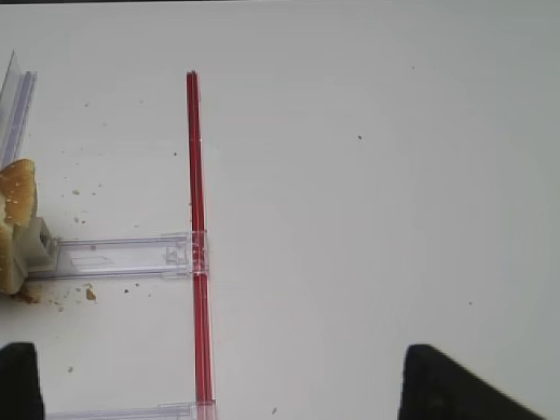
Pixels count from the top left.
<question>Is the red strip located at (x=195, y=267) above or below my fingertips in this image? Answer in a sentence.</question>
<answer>The red strip located at (x=195, y=267) appears above the fingertips in the image.</answer>
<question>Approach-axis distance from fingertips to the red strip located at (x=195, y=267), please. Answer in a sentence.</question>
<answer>The gripper's remaining advance to be level with the red strip located at (x=195, y=267) is 26.4 centimeters.</answer>
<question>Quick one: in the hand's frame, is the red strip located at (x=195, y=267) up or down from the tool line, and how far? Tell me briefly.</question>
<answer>The gripper should go 9.3 centimeters down.</answer>
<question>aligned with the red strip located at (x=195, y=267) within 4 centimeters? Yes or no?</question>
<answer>no</answer>
